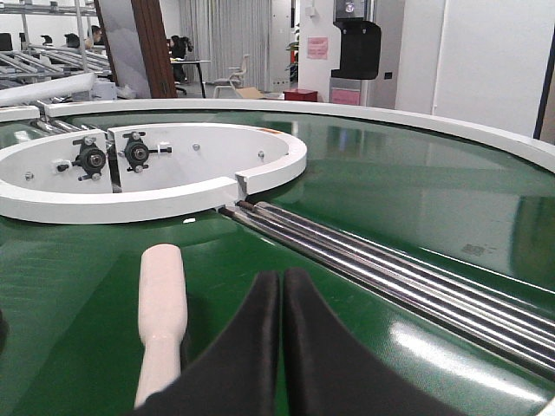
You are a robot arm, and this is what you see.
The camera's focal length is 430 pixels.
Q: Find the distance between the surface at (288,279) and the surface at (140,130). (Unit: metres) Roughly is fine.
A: 1.08
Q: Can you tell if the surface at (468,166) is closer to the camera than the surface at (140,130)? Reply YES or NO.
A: YES
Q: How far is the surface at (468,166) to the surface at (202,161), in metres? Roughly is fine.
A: 0.66
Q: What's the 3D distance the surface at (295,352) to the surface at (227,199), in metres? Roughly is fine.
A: 0.61
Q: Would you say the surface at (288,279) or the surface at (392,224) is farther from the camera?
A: surface at (392,224)
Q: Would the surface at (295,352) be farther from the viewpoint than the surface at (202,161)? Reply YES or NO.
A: NO
